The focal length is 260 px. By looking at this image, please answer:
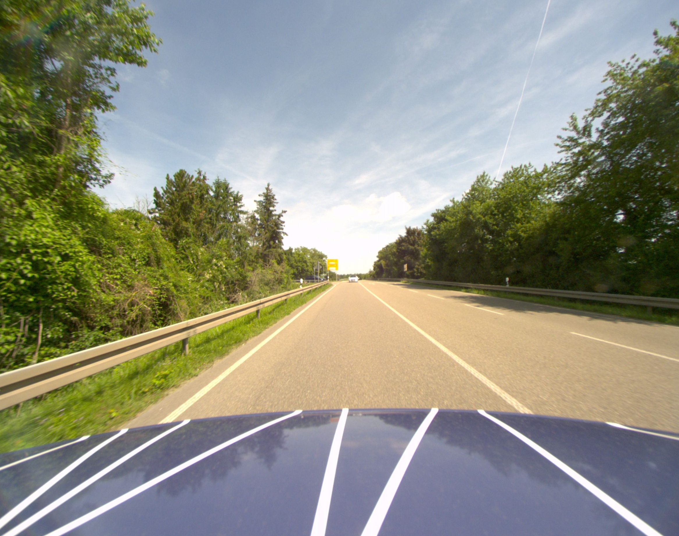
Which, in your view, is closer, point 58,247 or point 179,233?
point 58,247

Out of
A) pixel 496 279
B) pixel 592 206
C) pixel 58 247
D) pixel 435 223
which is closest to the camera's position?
pixel 58 247

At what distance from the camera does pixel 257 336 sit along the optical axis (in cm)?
726

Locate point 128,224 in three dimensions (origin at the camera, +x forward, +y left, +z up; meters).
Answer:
(10.69, 8.27, 1.70)

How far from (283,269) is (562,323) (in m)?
23.4

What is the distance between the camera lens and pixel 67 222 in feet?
19.0

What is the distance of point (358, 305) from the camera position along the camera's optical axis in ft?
44.7

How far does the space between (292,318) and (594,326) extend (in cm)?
999

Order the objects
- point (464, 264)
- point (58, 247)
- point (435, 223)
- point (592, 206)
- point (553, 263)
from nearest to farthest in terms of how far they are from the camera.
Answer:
point (58, 247) → point (592, 206) → point (553, 263) → point (464, 264) → point (435, 223)

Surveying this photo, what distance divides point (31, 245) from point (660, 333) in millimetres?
14685

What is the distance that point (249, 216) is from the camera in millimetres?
28587

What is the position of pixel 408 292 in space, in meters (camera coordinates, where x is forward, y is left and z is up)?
(22.34, -5.88, -2.08)

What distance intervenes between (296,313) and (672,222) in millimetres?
16421

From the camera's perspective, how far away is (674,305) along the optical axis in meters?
7.97

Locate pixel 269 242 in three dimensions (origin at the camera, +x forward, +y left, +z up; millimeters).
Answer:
(29743, 7759, 2756)

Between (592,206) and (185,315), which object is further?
(592,206)

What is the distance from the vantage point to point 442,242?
31.7 m

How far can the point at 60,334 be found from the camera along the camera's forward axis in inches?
233

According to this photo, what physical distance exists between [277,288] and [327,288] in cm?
531

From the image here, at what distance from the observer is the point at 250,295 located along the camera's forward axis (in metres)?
22.1

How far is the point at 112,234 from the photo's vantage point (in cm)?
855

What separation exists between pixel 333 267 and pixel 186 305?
2205 inches

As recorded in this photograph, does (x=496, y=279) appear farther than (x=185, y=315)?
Yes
